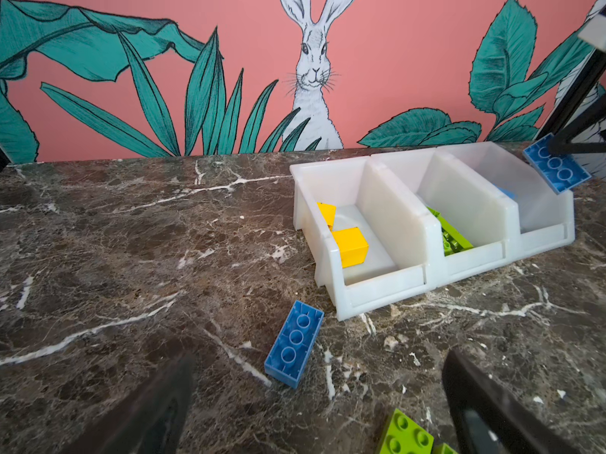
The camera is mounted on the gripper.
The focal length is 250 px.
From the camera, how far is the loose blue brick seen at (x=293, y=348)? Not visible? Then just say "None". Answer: Approx. 23.7 cm.
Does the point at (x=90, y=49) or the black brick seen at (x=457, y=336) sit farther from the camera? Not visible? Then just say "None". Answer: None
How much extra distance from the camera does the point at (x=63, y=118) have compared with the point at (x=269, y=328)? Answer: Approx. 16.3 cm.
